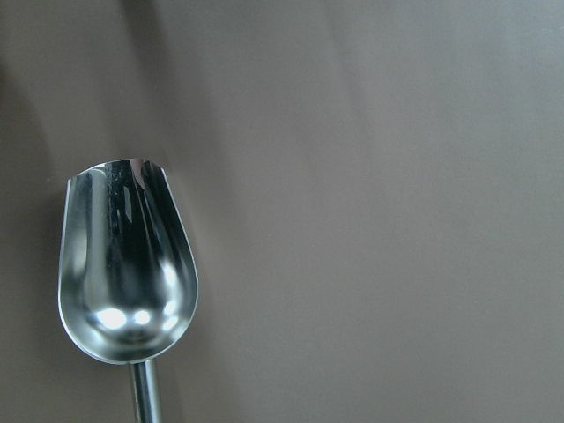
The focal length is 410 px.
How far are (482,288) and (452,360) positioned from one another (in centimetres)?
6.8

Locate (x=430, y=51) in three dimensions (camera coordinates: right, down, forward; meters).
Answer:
(0.121, -0.131, 0.335)

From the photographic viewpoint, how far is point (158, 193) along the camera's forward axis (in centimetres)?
31.5

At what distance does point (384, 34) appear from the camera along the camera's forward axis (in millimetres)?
331

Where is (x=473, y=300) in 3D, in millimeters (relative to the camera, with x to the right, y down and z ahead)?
(164, 77, 351)

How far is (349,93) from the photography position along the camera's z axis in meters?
0.332

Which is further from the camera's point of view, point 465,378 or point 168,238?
point 465,378

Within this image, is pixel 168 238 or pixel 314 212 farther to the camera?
pixel 314 212

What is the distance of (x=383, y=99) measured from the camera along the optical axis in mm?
335

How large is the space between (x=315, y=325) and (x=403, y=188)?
137mm

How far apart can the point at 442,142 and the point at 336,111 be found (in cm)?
9.3

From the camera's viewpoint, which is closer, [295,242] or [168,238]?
[168,238]

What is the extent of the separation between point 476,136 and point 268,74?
18.1 cm

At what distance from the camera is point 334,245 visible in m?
0.339

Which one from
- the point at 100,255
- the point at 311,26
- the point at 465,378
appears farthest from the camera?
the point at 465,378

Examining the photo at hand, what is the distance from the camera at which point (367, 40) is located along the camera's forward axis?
331 millimetres

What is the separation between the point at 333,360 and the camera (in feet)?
1.133

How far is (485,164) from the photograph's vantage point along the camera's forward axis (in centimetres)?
34.4

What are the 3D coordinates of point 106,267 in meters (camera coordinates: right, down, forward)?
(-0.132, 0.043, 0.304)

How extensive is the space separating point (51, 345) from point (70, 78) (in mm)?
213

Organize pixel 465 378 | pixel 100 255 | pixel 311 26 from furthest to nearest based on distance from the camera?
pixel 465 378 → pixel 311 26 → pixel 100 255

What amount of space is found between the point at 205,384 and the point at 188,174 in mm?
175

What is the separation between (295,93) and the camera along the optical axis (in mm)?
330
